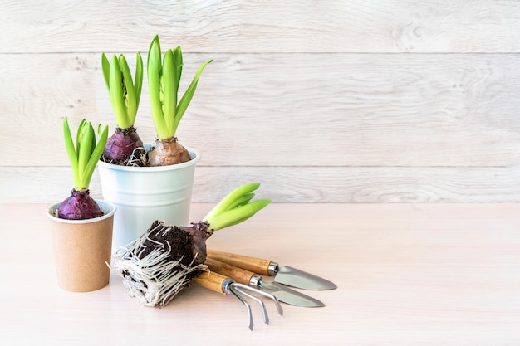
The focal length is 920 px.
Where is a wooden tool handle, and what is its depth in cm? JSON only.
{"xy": [242, 261], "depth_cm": 104.1}
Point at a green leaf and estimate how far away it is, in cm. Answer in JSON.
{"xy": [156, 87], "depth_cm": 103.6}
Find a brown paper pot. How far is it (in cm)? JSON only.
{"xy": [82, 249], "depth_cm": 96.8}
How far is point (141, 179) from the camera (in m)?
1.026
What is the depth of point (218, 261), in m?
1.026
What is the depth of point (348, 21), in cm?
122.9
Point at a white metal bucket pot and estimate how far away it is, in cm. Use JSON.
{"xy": [147, 196], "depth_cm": 103.3}
